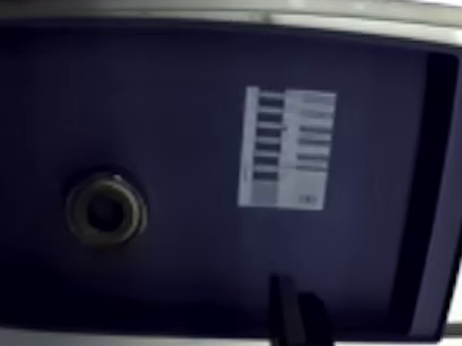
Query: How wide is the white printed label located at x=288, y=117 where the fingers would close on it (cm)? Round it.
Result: The white printed label located at x=288, y=117 is approximately 4cm in width.
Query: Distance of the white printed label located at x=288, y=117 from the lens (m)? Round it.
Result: The white printed label located at x=288, y=117 has a depth from the camera of 0.24m.
